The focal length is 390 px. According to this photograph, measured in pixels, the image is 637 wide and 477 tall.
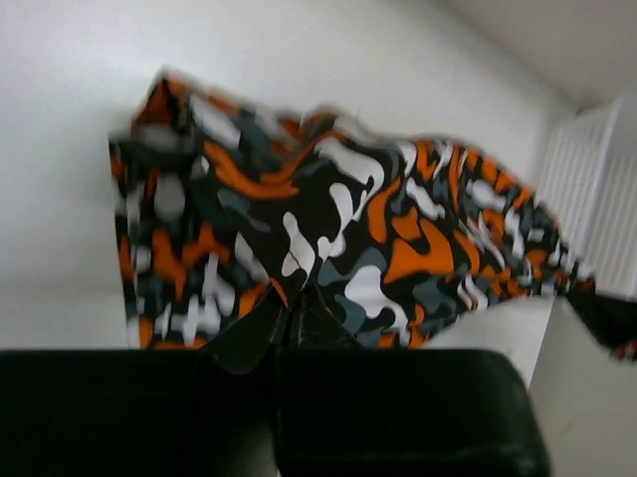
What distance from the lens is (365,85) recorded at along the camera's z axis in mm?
465

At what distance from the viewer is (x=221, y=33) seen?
37.1cm

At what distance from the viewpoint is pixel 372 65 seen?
0.465 metres

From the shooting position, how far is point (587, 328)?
0.448m

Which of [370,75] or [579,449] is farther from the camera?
[579,449]

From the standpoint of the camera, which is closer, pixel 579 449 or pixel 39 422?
pixel 39 422

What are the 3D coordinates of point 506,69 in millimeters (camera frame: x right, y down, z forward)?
(290, -257, 574)

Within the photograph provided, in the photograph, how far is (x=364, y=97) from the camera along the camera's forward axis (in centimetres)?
46.7

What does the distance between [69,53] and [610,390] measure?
1.000 m

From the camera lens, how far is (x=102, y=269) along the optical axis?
35.5 cm

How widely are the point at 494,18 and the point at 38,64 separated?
1.581 feet

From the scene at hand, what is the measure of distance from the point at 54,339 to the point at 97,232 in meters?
0.103

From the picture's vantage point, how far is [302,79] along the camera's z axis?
1.384 ft

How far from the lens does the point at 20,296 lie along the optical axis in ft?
1.070

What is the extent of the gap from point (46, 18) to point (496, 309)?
725 mm

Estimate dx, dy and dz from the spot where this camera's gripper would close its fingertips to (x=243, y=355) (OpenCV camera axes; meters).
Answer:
(-0.008, 0.005, -0.073)

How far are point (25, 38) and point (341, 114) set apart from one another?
30.0 centimetres

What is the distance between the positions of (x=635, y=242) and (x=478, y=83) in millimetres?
472

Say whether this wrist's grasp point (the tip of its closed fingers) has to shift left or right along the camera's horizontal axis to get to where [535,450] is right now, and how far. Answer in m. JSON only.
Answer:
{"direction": "right", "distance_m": 0.022}

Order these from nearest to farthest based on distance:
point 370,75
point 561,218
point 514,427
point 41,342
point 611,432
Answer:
1. point 514,427
2. point 41,342
3. point 370,75
4. point 561,218
5. point 611,432

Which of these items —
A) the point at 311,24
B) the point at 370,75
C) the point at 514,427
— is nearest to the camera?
the point at 514,427

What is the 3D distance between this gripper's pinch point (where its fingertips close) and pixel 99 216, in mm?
271

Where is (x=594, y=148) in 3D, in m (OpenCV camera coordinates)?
(0.440, -0.146, 0.600)

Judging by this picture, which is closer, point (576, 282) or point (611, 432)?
point (576, 282)

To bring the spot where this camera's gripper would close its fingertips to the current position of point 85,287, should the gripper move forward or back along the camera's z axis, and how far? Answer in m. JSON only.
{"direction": "forward", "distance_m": 0.200}

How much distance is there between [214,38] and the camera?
14.49 inches

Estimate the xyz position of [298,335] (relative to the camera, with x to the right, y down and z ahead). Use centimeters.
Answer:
(-0.3, 2.1, 8.8)
